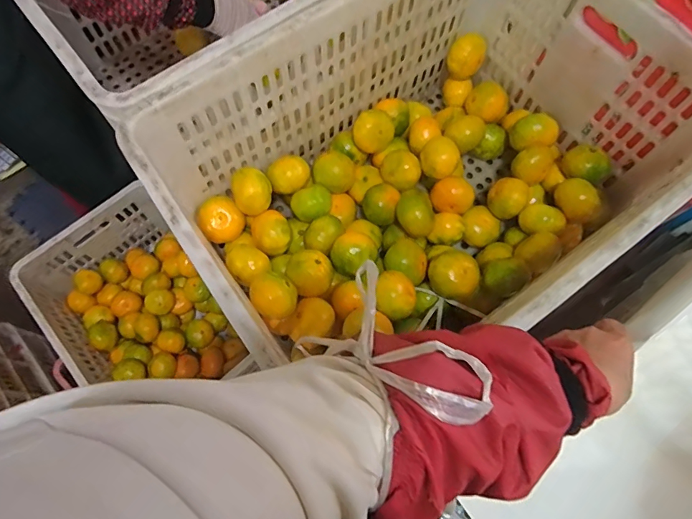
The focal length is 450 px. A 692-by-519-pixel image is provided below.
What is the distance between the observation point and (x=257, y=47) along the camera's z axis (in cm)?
50.2

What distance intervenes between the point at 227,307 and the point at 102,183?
2.391ft

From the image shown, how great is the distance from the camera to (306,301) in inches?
24.52

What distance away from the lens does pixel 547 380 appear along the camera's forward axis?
322 mm

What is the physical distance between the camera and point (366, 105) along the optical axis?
735 mm

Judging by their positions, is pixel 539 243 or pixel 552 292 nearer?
pixel 552 292

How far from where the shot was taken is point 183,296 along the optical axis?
112.1 cm

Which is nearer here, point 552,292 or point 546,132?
point 552,292

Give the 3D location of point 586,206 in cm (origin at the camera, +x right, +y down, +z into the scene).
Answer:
(34.8, -7.7, 65.7)

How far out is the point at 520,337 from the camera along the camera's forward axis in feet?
1.114

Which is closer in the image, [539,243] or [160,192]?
[160,192]

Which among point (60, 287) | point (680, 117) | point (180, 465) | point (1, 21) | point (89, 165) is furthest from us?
point (60, 287)

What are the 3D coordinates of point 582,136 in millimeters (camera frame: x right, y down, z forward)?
(374, -195, 719)

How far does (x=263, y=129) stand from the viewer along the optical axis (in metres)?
0.620

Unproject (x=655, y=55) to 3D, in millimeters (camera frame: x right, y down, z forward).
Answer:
(384, -253, 567)

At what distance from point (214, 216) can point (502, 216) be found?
441 millimetres

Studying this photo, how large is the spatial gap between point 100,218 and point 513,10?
921mm

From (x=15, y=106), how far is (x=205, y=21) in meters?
0.383

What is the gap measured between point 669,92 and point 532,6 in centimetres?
24.2

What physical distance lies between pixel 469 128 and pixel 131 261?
0.868 metres

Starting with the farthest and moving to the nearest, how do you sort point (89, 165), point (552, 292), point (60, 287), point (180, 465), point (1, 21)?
point (60, 287)
point (89, 165)
point (1, 21)
point (552, 292)
point (180, 465)

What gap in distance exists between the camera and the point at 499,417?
0.937 ft

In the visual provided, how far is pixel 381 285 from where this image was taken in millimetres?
599
